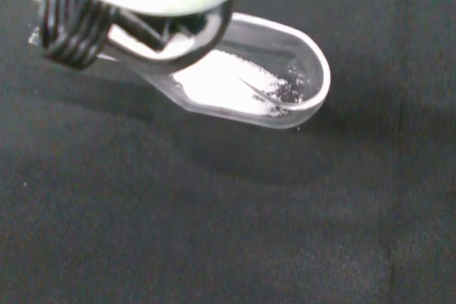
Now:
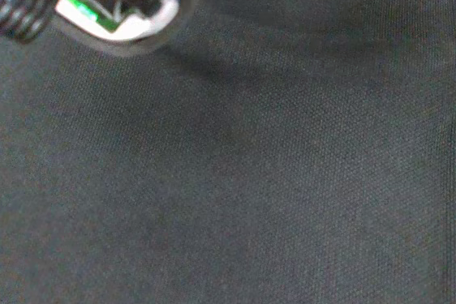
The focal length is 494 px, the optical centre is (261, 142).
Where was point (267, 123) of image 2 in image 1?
[240, 266]
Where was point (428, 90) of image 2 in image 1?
[375, 236]
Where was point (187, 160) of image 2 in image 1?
[172, 301]
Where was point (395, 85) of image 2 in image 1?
[348, 231]
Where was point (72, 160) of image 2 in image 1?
[79, 302]
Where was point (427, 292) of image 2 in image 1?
out of view
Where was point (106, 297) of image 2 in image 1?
out of view
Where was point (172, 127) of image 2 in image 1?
[161, 271]
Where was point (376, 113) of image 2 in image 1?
[331, 257]
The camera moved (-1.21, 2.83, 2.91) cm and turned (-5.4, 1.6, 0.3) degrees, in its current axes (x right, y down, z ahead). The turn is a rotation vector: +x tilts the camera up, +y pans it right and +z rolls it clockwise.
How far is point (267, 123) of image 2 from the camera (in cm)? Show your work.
Match in image 1: (240, 266)
Lens distortion: small
With the camera's turn undone = (240, 266) rotated by (5.4, -1.6, -0.3) degrees = (227, 218)
Shift in y = 218 - 123 = 95 px
Pixels from centre = 218 - 142 = 76 px
Depth = (focal length * move down - pixels from centre * move ahead) / shift = (494 * 2.83 - 76 * 2.91) / 95 = (1398.02 - 221.16) / 95 = 1176.86 / 95 = 12.4 cm
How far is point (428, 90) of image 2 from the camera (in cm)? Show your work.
Match in image 1: (375, 236)
Lens distortion: small
With the camera's turn undone = (375, 236) rotated by (5.4, -1.6, -0.3) degrees = (360, 188)
Shift in y = 188 - 90 = 98 px
Pixels from centre = 188 - 142 = 46 px
Depth = (focal length * move down - pixels from centre * move ahead) / shift = (494 * 2.83 - 46 * 2.91) / 98 = (1398.02 - 133.86) / 98 = 1264.16 / 98 = 12.9 cm
